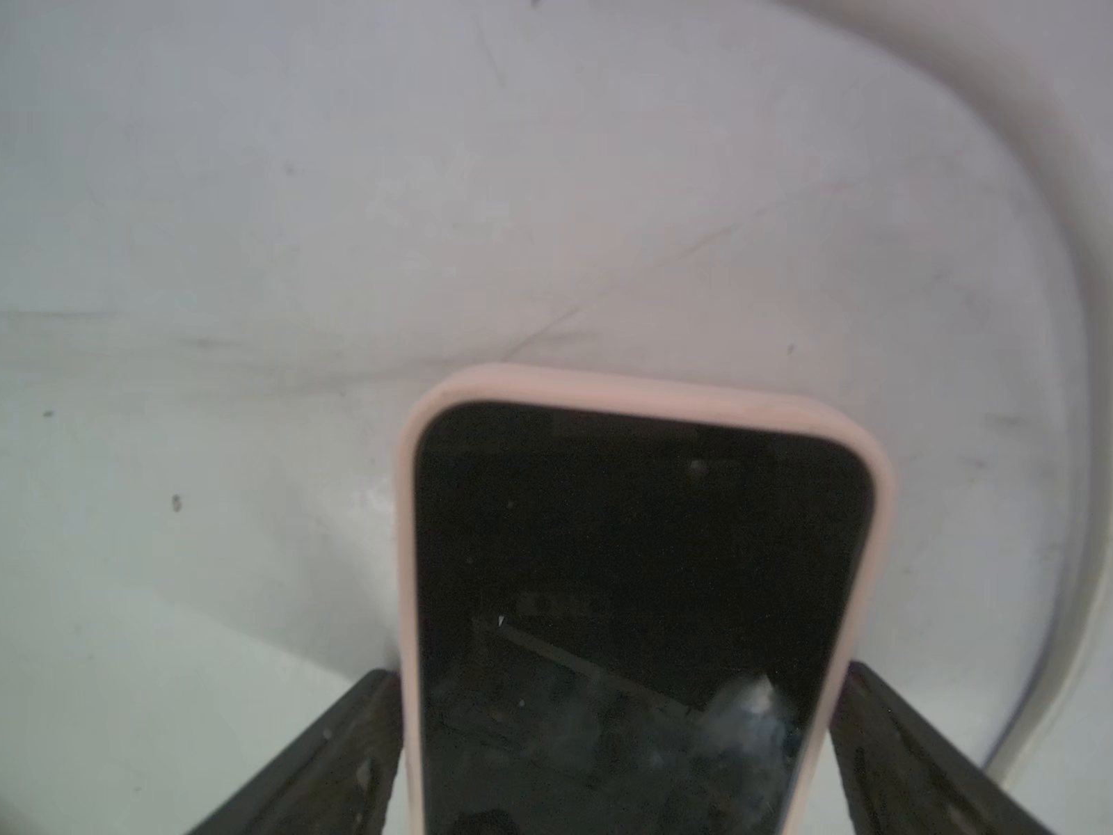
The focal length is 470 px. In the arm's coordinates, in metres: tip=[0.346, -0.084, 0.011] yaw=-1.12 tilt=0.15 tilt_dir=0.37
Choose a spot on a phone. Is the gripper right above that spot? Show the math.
Phone: pixel (642, 531)
Where the gripper would land: (593, 682)
Gap right in the image ≈ 0.008 m
Gap up in the image ≈ 0.039 m
Image right, in the arm's axes = (cos(yaw), sin(yaw)) = (cos(-1.12), sin(-1.12)) = (0.436, -0.900)
Image up, in the arm's axes = (-sin(yaw), cos(yaw)) = (0.900, 0.436)
Move = gap right × image right + gap up × image up = 0.008 × (0.436, -0.900) + 0.039 × (0.900, 0.436) = (0.039, 0.010) m
Goal = tip + move = (0.346, -0.084) + (0.039, 0.010) = (0.385, -0.074) m
Distance to move = √(0.039² + 0.010²) = 0.040 m
Lined up (within 0.02 m)? 0.040 ≥ 0.02, so no
